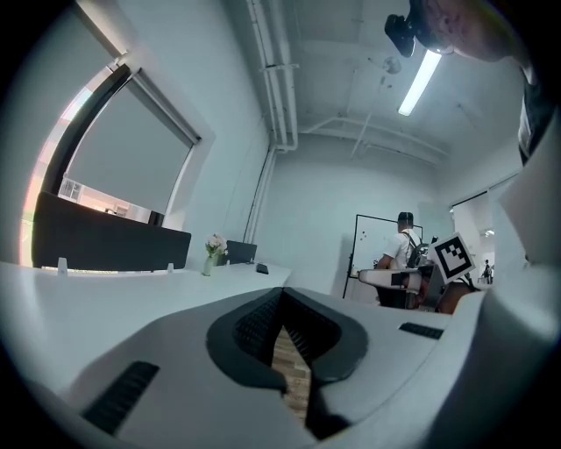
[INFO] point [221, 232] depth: 1.23 metres.
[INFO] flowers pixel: [214, 245]
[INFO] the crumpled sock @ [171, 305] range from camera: Not in the image.
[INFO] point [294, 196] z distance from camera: 2.17 metres.
